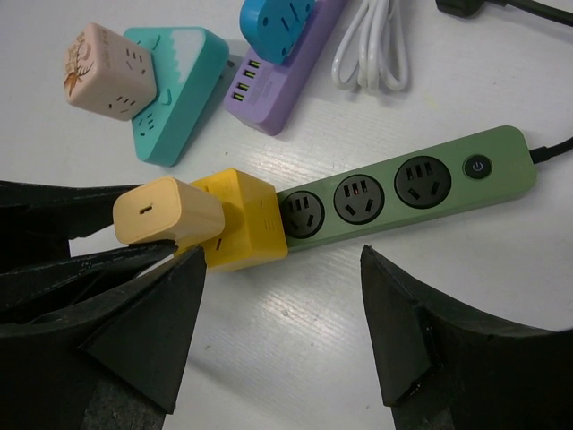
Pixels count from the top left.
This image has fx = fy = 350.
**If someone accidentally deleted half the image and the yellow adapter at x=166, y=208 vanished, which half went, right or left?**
Left.

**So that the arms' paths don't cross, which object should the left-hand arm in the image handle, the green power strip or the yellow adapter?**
The yellow adapter.

